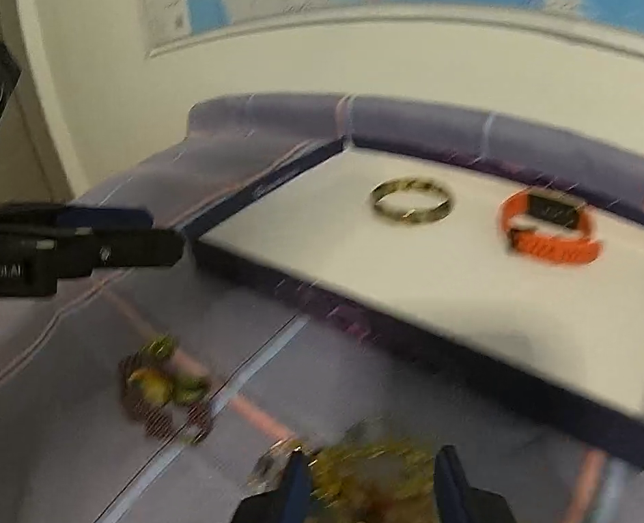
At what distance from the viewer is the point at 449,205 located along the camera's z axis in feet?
0.964

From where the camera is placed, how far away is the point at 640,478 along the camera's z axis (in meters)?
0.118

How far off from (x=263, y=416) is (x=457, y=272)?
0.140 meters

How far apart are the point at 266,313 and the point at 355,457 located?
0.356 ft

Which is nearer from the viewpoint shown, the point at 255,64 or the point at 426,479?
the point at 426,479

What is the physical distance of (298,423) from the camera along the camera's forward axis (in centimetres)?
17.4

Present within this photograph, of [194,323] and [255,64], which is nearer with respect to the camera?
[194,323]

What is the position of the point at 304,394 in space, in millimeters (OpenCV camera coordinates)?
(-8, 61, 187)

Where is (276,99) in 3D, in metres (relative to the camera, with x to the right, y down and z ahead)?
(-0.064, -0.221, 0.535)

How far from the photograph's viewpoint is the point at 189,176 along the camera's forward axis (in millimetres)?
432

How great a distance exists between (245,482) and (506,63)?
393mm

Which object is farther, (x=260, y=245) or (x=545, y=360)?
(x=260, y=245)

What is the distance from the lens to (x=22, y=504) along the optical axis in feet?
0.496

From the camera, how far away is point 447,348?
0.541 ft

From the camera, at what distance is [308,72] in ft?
1.640

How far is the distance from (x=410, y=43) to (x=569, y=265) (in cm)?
29.1

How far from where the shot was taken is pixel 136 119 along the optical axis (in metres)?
0.855
